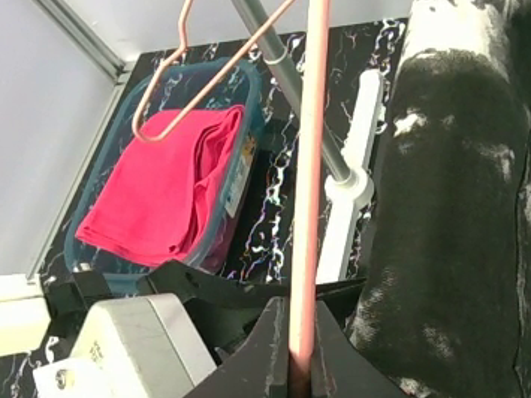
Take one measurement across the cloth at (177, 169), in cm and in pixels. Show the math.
True size ≈ 24.1 cm
Endpoints: (125, 257), (212, 111)
Apparent size = √((212 − 125)² + (257 − 111)²) = 170 px
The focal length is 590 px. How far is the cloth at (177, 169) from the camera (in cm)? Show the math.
Depth = focal length × true size ÷ apparent size = 590 × 24.1 ÷ 170 = 83.6 cm
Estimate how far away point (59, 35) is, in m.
1.057
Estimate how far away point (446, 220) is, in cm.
20.7
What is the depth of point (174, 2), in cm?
97.8
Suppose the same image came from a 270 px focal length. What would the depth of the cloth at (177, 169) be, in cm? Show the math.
Depth = focal length × true size ÷ apparent size = 270 × 24.1 ÷ 170 = 38.3 cm
